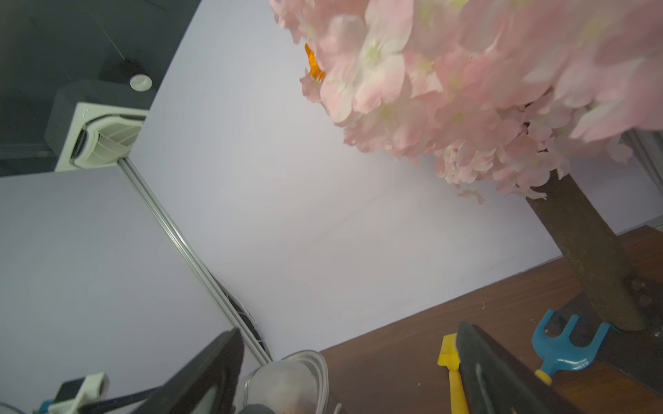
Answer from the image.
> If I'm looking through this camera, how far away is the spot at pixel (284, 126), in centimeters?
about 58.6 centimeters
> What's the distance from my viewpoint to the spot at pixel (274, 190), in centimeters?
about 67.4 centimeters
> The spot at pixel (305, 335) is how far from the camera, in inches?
about 32.4 inches
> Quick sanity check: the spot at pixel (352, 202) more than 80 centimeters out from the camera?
no
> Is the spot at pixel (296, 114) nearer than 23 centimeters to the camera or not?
no
